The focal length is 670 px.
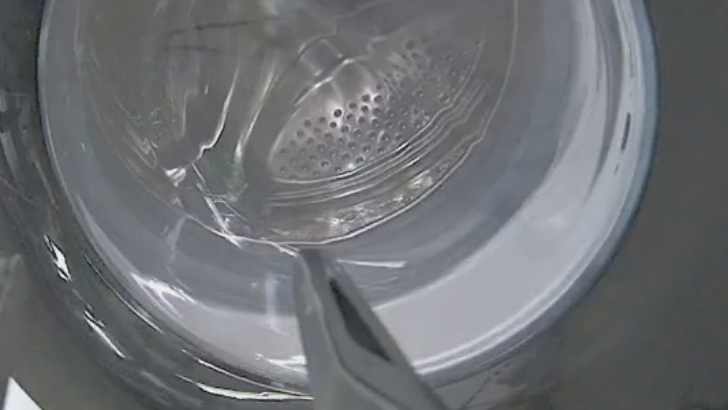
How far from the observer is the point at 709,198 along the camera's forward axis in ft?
1.24

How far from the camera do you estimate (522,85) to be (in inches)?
17.25

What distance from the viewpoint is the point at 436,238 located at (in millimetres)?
465

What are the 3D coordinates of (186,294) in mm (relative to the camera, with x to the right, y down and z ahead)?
(-122, 63, 450)

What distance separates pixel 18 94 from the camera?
37.2cm

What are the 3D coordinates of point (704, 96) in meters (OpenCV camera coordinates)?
(0.157, -0.051, 0.371)

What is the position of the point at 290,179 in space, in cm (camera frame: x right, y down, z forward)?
(-5.0, -1.7, 45.4)

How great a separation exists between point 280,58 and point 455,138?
12.1cm

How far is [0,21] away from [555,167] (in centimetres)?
33.8

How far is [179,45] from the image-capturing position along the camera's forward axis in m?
0.41

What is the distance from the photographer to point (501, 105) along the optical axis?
445mm

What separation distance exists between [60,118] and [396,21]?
21.5 centimetres

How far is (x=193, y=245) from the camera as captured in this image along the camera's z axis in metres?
0.46

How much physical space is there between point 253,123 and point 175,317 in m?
0.14

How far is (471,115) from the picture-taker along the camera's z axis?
44.8cm

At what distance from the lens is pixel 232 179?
450 mm
